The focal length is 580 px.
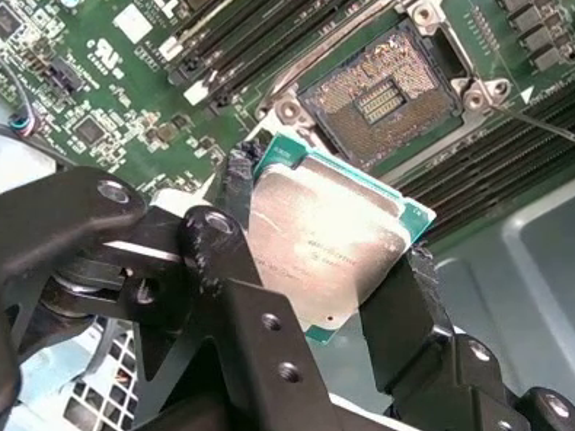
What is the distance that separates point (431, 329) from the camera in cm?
12.8

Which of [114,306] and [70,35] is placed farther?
[70,35]

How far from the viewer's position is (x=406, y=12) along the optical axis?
0.831ft

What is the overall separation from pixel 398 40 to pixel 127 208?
0.186 m

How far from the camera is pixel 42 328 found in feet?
0.351

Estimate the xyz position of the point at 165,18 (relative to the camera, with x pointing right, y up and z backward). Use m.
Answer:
(-0.054, 0.086, -0.259)

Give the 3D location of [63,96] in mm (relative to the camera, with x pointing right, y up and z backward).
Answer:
(-107, 56, -277)

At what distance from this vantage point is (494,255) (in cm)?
28.9

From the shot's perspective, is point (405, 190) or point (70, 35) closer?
point (70, 35)

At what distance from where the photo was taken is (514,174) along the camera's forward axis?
0.291m

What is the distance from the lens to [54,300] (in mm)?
107

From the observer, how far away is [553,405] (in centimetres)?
10.8

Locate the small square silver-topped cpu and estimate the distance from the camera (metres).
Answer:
(326, 245), 0.146 metres

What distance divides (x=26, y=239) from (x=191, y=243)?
3.2 cm

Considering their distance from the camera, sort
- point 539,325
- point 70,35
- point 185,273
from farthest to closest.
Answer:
point 70,35, point 539,325, point 185,273

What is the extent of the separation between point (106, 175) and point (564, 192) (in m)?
0.251

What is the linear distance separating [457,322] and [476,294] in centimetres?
1.8

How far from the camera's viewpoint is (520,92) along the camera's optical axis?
27.1 centimetres
